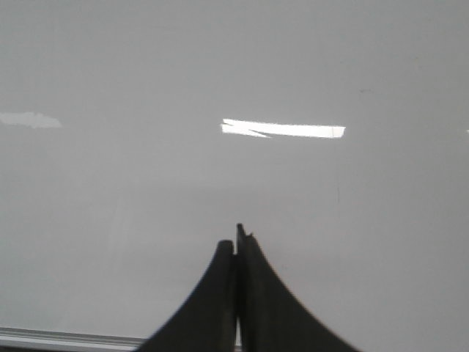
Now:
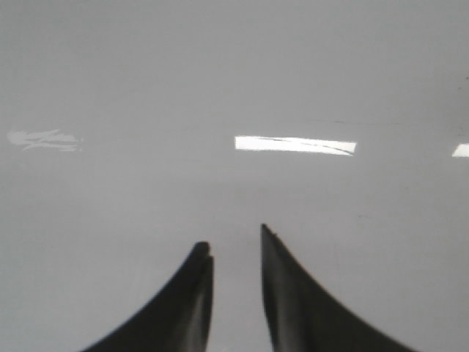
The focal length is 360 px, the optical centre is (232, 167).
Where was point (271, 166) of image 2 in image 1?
[261, 34]
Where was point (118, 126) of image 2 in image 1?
out of view
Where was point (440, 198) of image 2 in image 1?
[452, 67]
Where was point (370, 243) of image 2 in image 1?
[372, 121]
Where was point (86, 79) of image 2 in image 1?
out of view
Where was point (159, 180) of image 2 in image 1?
[129, 51]
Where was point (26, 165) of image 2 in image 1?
out of view
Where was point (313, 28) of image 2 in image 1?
out of view
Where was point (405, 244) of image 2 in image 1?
[412, 122]
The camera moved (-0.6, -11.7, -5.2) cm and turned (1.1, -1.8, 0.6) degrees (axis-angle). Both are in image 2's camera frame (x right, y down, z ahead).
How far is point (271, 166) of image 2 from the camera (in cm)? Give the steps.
Match in image 1: (261, 34)
Lens distortion: small
Without the rotation = (261, 34) rotated by (-1.1, 1.8, -0.6) degrees = (271, 41)
Shift in y = 41 - 166 = -125 px
Pixels from centre = 41 - 167 = -126 px
Depth = (focal length * move down - pixels from centre * move ahead) / shift = (360 * (-11.7) - (-126) * (-5.2)) / (-125) = (-4212 - 655.2) / (-125) = -4867.2 / (-125) = 38.9 cm
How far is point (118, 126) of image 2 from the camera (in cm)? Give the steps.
Match in image 1: out of view, so can't triangulate
Depth: about 40.7 cm
